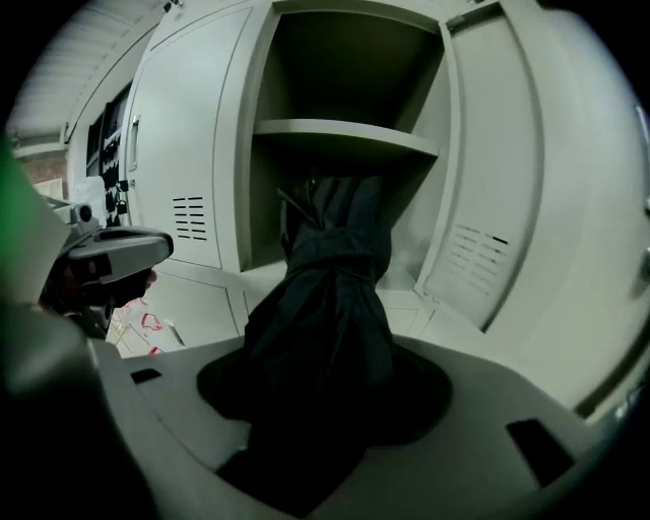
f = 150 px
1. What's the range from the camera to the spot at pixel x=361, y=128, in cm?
16.5 cm
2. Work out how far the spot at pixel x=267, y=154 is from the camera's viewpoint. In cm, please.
22.6 cm
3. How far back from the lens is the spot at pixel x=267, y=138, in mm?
192 mm
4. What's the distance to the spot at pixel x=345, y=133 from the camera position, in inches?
6.7 in
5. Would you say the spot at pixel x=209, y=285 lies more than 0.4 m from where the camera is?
No
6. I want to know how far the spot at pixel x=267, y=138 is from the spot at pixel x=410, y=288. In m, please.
0.306 m
